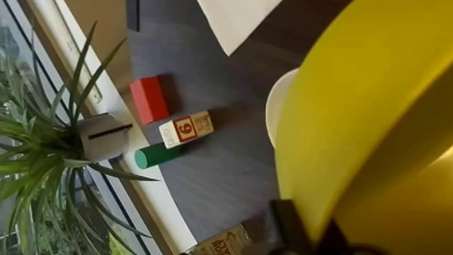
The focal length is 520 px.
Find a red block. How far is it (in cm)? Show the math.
Position in the image: (145, 87)
Edge pixels: (142, 78), (155, 121)
Size in the image = √((155 − 142)² + (121 − 78)²) = 45 px
True size ≈ 6.1 cm
Distance from the camera = focal length × true size / size in the image = 520 × 6.1 / 45 = 70.5 cm
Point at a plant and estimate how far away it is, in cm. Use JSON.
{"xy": [39, 166], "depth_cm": 100.7}
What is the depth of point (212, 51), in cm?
62.2
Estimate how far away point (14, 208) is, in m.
1.038
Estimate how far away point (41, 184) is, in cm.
103.0
